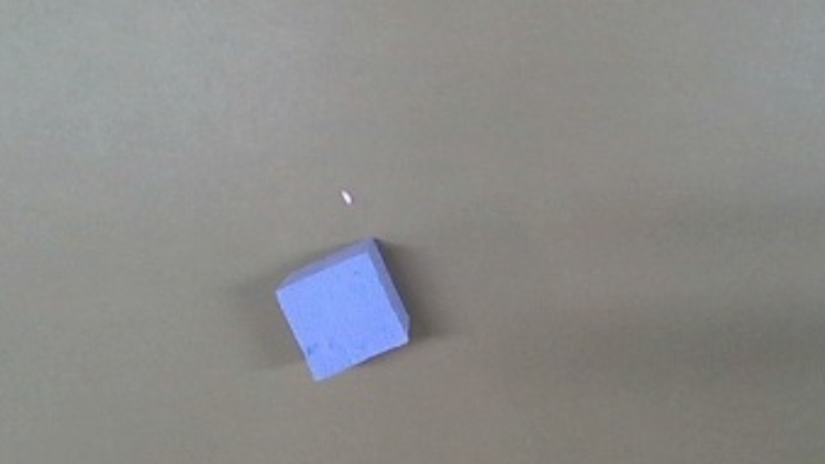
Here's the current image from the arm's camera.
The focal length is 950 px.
How wide do my fingers need to spread to hold the light blue block seen at (345,308)?
1: 65 mm
2: 37 mm
3: 21 mm

1

Depth reading at the light blue block seen at (345,308)?
1: 123 mm
2: 264 mm
3: 564 mm

3

